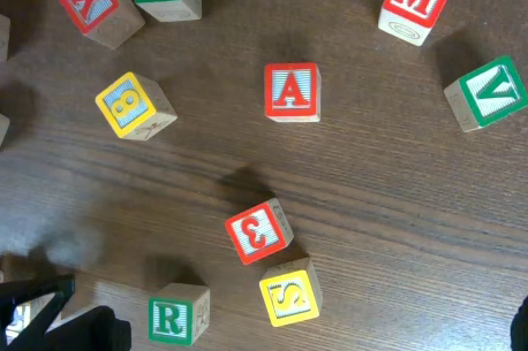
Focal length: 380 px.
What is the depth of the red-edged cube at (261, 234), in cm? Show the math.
Physical size ≈ 2.9 cm
Edges: (250, 210), (270, 254)
Apparent size = √((270 - 250)² + (254 - 210)²) = 48 px
Depth = focal length · physical size / apparent size = 380 · 2.9 / 48 = 23.0 cm
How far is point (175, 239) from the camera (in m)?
0.265
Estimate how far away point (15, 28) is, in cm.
26.5
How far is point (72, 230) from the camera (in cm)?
27.4
